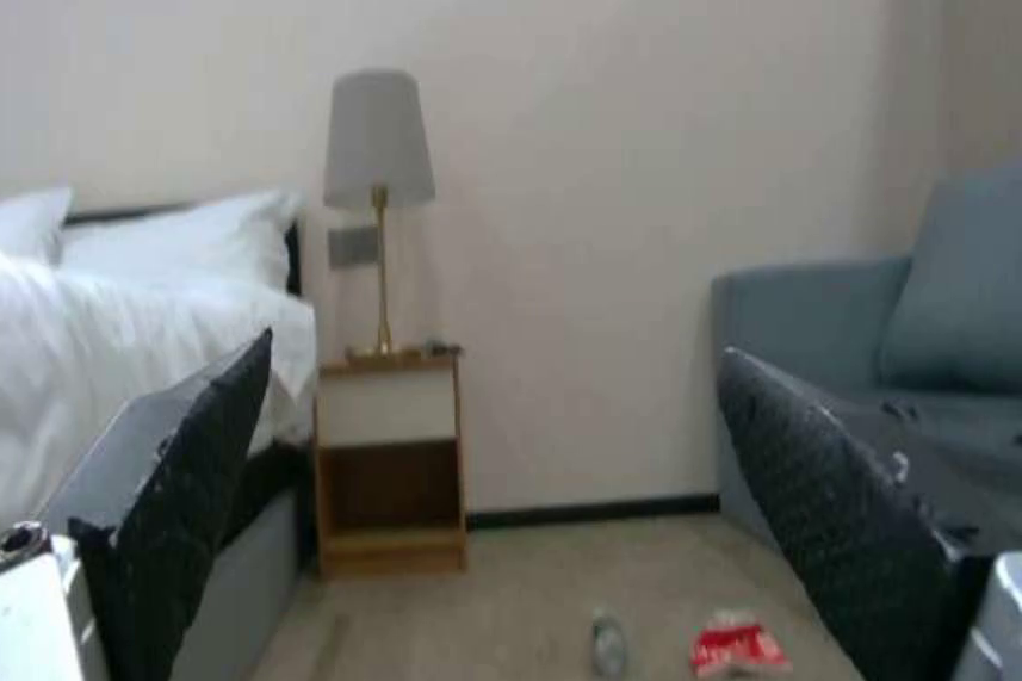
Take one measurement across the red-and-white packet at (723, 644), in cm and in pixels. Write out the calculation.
Actual span: about 14.7 cm
Opposite edges: (693, 647), (775, 641)
Span in the image = sqrt((775 - 693)^2 + (647 - 641)^2) = 82 px
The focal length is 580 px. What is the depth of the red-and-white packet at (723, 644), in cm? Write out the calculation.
Distance = focal length * actual span / span in the image = 580 * 14.7 / 82 = 104.0 cm
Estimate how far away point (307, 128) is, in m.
1.902
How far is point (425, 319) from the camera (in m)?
1.911
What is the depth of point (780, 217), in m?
1.873
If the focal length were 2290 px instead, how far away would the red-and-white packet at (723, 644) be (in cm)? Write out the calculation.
Distance = focal length * actual span / span in the image = 2290 * 14.7 / 82 = 410.5 cm
